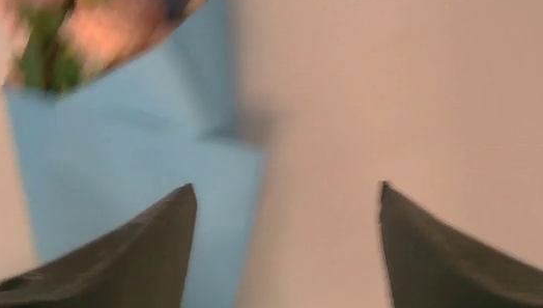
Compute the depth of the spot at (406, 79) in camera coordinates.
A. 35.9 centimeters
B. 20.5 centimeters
A
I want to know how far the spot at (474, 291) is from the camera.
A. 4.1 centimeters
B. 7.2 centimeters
B
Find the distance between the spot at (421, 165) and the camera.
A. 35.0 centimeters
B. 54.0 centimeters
A
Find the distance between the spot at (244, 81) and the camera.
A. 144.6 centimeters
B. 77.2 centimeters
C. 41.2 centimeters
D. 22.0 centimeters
C
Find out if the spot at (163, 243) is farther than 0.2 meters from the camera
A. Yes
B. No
B
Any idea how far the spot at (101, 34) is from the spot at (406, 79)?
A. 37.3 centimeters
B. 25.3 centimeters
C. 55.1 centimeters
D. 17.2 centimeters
B
